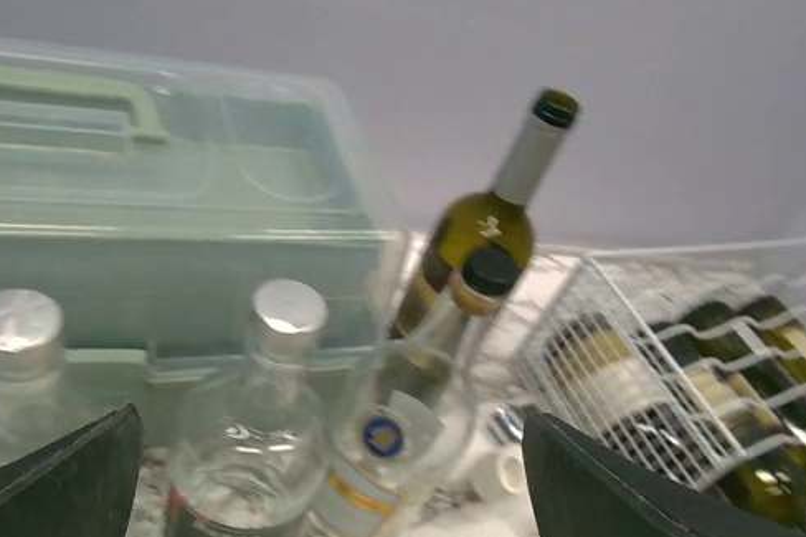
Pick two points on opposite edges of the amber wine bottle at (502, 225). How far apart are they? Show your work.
True span ≈ 6.2 cm
Opposite edges: (454, 203), (533, 240)
Span in the image = √((533 − 454)² + (240 − 203)²) = 87 px
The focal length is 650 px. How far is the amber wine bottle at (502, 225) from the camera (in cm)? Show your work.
Depth = focal length × true span ÷ span in the image = 650 × 6.2 ÷ 87 = 46.3 cm
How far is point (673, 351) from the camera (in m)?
0.63
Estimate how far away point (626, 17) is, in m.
0.61
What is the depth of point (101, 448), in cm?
12.7
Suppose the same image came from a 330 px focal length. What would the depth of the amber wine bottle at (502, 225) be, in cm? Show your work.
Depth = focal length × true span ÷ span in the image = 330 × 6.2 ÷ 87 = 23.5 cm
